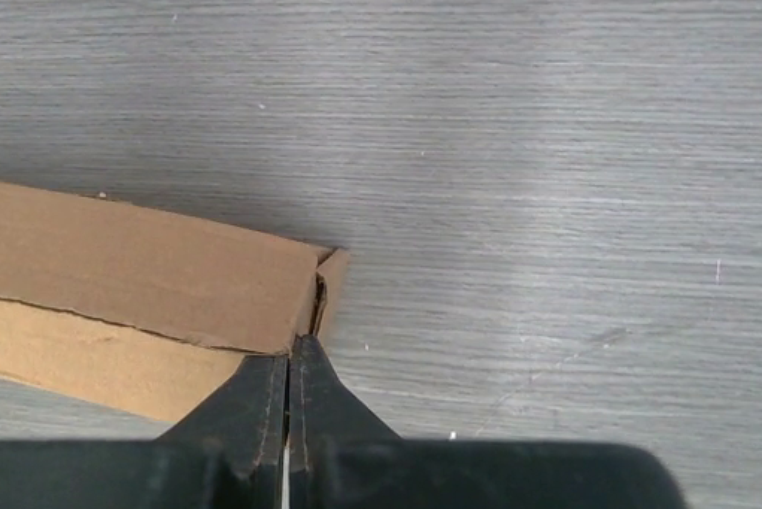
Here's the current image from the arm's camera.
[request] Exercise: find the lateral displacement from the fingertips to the box at column 123, row 306.
[reply] 4.2 cm to the left
[request] What forward distance along the gripper's axis separates the fingertips from the box at column 123, row 306?
[reply] roughly 0.8 cm
